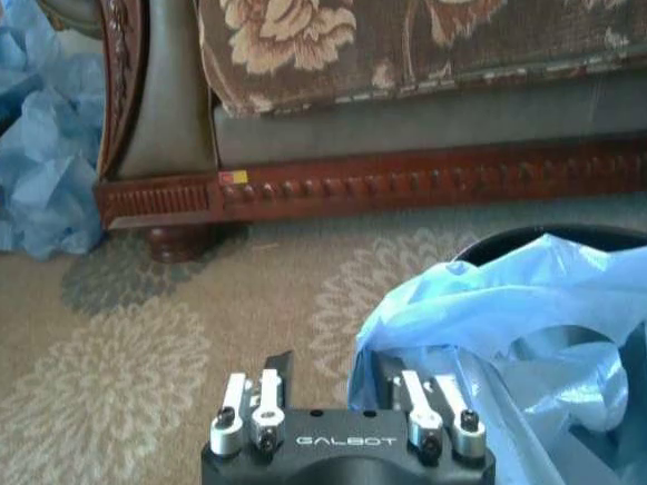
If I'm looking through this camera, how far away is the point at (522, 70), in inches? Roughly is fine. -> Depth: 21 inches.
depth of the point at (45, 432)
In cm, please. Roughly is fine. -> Looks like 51 centimeters.
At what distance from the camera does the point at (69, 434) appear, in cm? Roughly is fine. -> The camera is 50 centimeters from the point at (69, 434).
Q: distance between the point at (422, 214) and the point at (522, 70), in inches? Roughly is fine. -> Straight line: 14 inches.
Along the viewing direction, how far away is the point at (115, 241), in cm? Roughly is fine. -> Approximately 90 centimeters.
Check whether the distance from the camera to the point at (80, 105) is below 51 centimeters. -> nope
